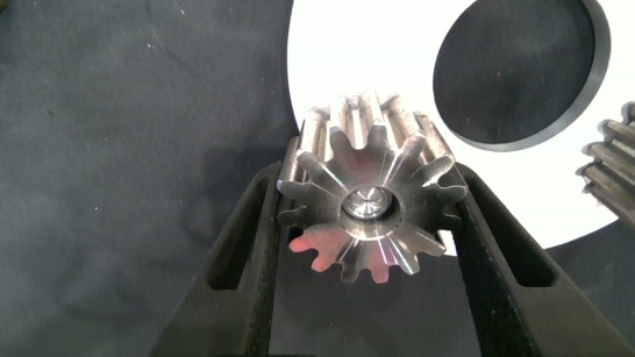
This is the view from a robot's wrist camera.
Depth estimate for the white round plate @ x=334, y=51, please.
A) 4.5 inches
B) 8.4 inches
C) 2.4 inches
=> A
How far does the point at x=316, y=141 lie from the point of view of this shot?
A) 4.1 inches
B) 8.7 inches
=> A
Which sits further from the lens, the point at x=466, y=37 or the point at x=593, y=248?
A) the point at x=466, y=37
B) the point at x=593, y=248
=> B
